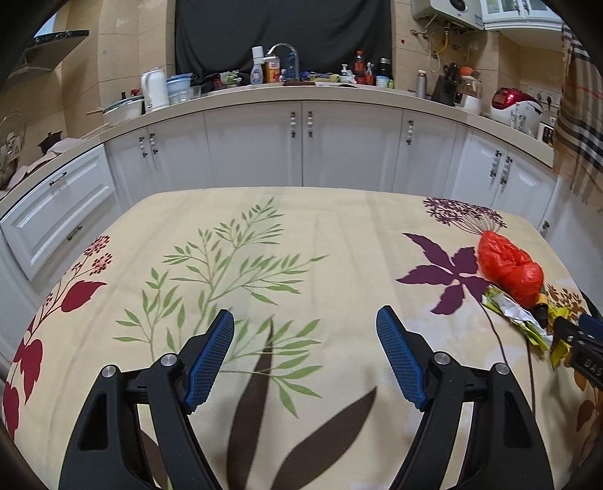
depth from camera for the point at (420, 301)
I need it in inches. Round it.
Roughly 7 inches from the viewpoint.
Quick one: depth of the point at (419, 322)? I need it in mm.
167 millimetres or so.
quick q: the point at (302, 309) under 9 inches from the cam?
yes
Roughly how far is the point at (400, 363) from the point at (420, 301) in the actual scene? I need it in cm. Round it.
It's about 12 centimetres.
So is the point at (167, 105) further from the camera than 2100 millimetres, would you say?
no
